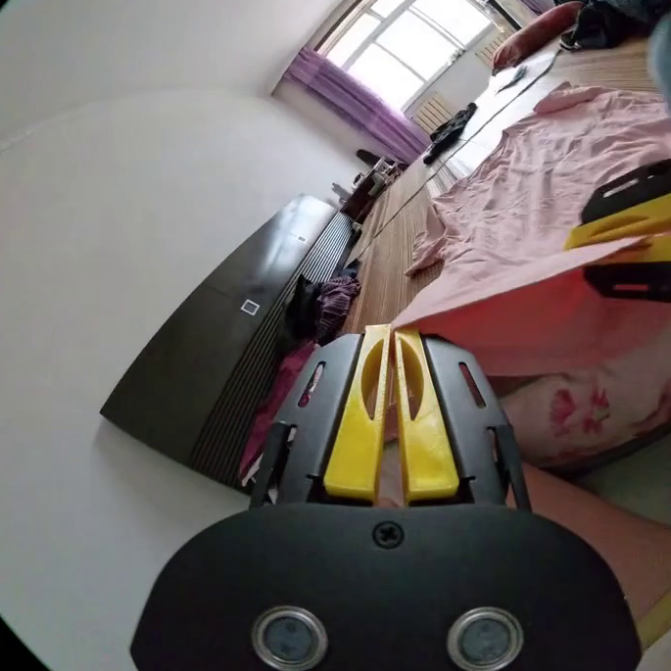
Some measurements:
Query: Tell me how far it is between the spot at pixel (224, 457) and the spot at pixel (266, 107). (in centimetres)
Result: 539
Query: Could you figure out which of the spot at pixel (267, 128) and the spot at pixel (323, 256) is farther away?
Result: spot at pixel (267, 128)
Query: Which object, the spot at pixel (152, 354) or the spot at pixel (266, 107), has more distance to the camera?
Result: spot at pixel (266, 107)
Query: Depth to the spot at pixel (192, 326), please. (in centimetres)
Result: 149
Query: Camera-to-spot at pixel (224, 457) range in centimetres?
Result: 120
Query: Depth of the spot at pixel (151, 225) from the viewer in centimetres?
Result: 169
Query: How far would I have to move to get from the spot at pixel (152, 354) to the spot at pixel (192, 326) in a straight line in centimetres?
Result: 28
